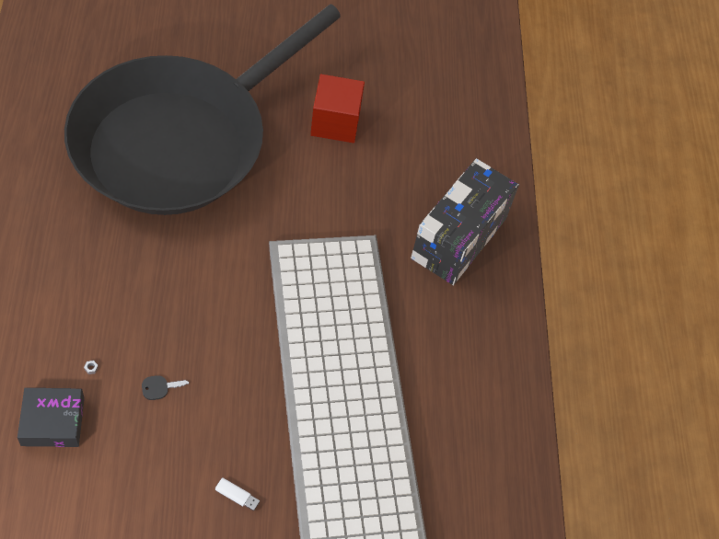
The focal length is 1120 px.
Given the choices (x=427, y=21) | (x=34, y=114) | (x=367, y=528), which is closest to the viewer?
(x=367, y=528)

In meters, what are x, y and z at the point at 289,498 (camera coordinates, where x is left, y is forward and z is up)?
(0.074, 1.182, -0.242)

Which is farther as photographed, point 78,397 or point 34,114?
point 34,114

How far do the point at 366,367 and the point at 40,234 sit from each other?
420mm

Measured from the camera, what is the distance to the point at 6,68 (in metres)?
1.446

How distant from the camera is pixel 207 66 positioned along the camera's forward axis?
56.11 inches

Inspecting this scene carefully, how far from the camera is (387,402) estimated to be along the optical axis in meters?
1.233

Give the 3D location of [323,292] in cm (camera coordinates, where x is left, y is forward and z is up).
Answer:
(4.2, 129.8, -2.7)

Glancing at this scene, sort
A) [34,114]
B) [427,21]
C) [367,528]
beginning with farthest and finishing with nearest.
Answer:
[427,21] > [34,114] > [367,528]

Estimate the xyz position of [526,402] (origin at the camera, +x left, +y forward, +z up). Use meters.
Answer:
(-0.189, 1.269, -0.151)

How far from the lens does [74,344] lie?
4.103ft

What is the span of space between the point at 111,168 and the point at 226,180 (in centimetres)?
14.2

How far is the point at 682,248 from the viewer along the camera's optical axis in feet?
7.570

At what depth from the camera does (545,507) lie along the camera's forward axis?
120.6cm

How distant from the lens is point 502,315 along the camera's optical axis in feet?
4.350

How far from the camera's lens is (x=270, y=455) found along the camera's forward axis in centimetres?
120.5

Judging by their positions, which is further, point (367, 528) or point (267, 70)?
point (267, 70)

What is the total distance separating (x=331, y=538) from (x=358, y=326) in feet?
0.822

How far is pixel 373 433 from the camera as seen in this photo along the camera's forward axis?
1212 millimetres

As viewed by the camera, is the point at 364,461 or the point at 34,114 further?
the point at 34,114

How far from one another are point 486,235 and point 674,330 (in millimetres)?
994

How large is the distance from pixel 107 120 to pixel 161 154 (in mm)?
88

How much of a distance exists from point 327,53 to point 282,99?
10.4cm
